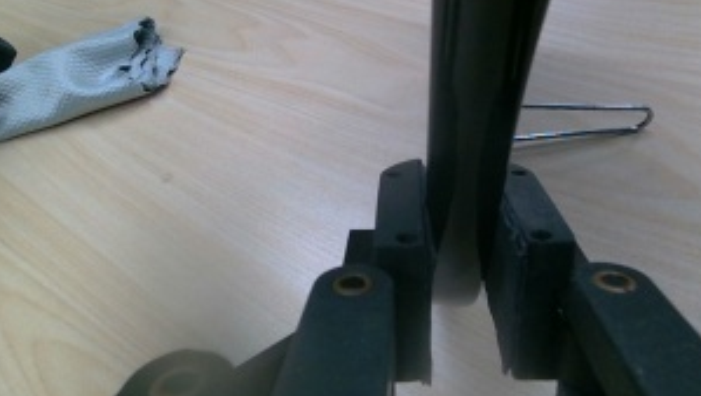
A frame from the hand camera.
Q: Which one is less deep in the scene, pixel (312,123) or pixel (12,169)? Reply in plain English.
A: Pixel (312,123) is in front.
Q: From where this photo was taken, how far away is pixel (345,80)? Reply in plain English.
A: 25.5 cm or so.
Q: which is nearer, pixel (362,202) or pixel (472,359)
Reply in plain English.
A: Going with pixel (472,359).
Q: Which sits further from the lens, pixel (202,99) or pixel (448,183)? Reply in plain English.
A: Probably pixel (202,99).
